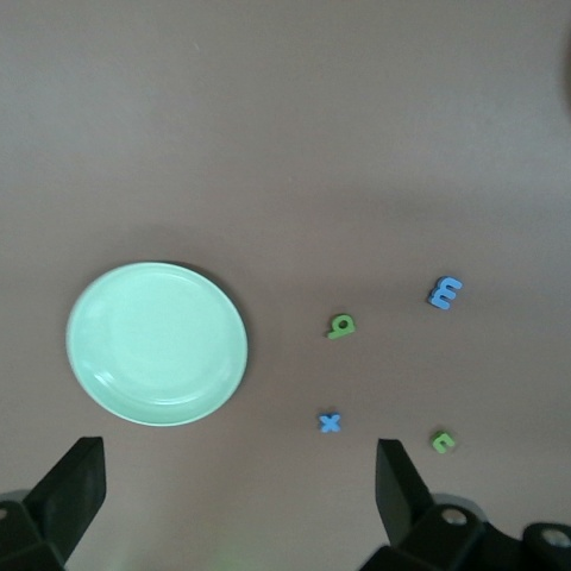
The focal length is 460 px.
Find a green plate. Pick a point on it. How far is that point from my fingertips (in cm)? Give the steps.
Where the fingertips would meet: pixel (240, 465), depth ~ 16.4 cm
Green plate: pixel (155, 333), depth ~ 53.8 cm
Forward = object depth - fingertip depth = 53.8 - 16.4 = 37.4 cm
Right of the fingertips ~ -12.3 cm
Down from the fingertips ~ -1.2 cm
Straight-line distance = sqrt(forward**2 + right**2 + down**2) = sqrt(37.4**2 + (-12.3)**2 + (-1.2)**2) = 39.4 cm
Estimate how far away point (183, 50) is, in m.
0.459
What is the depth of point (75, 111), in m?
0.471
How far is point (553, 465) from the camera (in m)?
0.618
